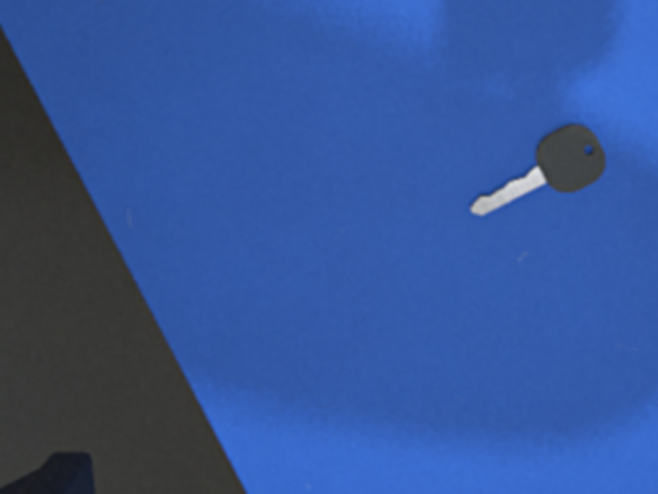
how about pixel (x=257, y=249), is it farther than 200 mm from the camera
Answer: Yes
how about the key at (x=554, y=167), is it farther than 200 mm from the camera
Answer: Yes
how about pixel (x=464, y=17), is it farther than 200 mm from the camera
Answer: Yes
how about pixel (x=421, y=427), is it farther than 600 mm from the camera
Answer: No
how about pixel (x=466, y=333), is it farther than 200 mm from the camera
Answer: Yes
